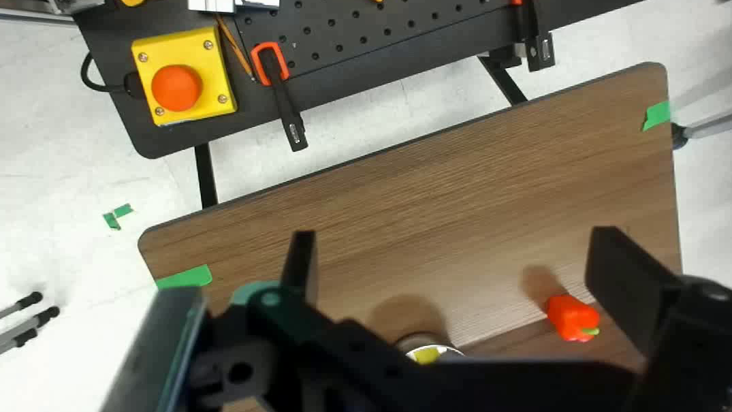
**How much is the distance from the table located at (x=440, y=179) to the point at (x=369, y=240)?**
11.1 cm

**Could you estimate how far the point at (x=163, y=389) is from the camera?**
8.7 cm

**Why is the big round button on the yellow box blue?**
The round button on the yellow box is actually red-orange, not blue.

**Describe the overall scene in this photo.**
A robot's wrist or gripper camera looks down on a wood-grain tabletop that holds a red pepper-shaped object and a round container partly hidden by the dark gripper. Beside it is a black work surface with holes, clamps and a yellow box with a large round button. The floor underneath is pale, and bits of green tape are stuck to it and to the tabletop.

**Judging by depth only, is the point at (x=634, y=315) nearer to the viewer than the point at (x=530, y=79)? Return a boolean.**
true

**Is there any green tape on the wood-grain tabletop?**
Yes, there is.

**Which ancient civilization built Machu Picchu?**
The Inca

**Can you tell how far the table located at (x=440, y=179) is from the camera?**
58.4 cm

